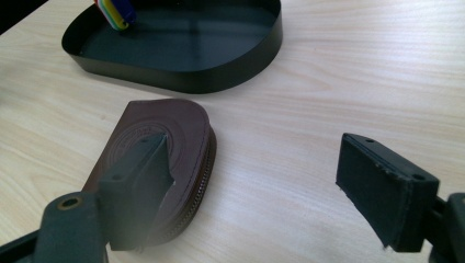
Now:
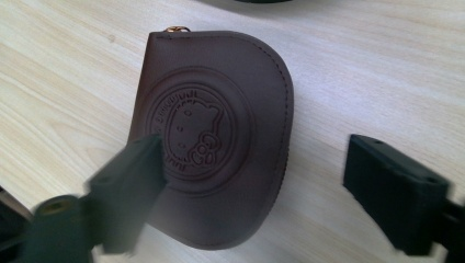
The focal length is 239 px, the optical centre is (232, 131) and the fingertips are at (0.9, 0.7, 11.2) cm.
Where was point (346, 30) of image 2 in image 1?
[247, 102]
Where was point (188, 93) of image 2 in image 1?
[145, 128]
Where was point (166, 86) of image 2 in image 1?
[132, 126]
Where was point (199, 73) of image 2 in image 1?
[155, 119]
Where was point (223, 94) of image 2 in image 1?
[168, 128]
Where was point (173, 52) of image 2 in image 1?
[141, 109]
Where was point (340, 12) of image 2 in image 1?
[243, 95]
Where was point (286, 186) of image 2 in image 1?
[208, 197]
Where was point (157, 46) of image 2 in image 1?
[132, 107]
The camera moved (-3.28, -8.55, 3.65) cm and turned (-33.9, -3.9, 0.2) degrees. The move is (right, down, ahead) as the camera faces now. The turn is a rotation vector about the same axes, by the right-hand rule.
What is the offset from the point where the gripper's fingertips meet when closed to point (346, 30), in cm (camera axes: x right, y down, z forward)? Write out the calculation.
Match in image 1: (247, 102)
Lens distortion: small
Without the rotation = (247, 102) rotated by (33.9, 3.9, -0.2) degrees = (271, -77)
Disparity in y = -77 - 30 = -107 px
Pixels from centre = -77 - 131 = -208 px
Depth = (focal length * move down - pixels from centre * move ahead) / disparity = (239 * (-8.55) - (-208) * 3.65) / (-107) = (-2043.45 - (-759.2)) / (-107) = -1284.25 / (-107) = 12.0 cm
Right of the camera = (x - centre x) * depth / focal length = (346 - 232) * 12.0 / 239 = 5.7 cm
Down from the camera = (y - centre y) * depth / focal length = (30 - 131) * 12.0 / 239 = -5.1 cm
Offset = (right, down, depth) - fingertips = (5.7, -5.1, 12.0) - (0.9, 0.7, 11.2) = (4.8, -5.8, 0.8) cm
Between the fingers? no
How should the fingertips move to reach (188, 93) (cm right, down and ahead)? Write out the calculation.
Match in image 1: (145, 128)
Lens distortion: small
Without the rotation = (145, 128) rotated by (33.9, 3.9, -0.2) degrees = (147, -31)
Disparity in y = -31 - 93 = -124 px
Pixels from centre = -31 - 131 = -162 px
Depth = (focal length * move down - pixels from centre * move ahead) / disparity = (239 * (-8.55) - (-162) * 3.65) / (-124) = (-2043.45 - (-591.3)) / (-124) = -1452.15 / (-124) = 11.7 cm
Right of the camera = (x - centre x) * depth / focal length = (188 - 232) * 11.7 / 239 = -2.2 cm
Down from the camera = (y - centre y) * depth / focal length = (93 - 131) * 11.7 / 239 = -1.9 cm
Offset = (right, down, depth) - fingertips = (-2.2, -1.9, 11.7) - (0.9, 0.7, 11.2) = (-3.1, -2.6, 0.5) cm
Between the fingers? no
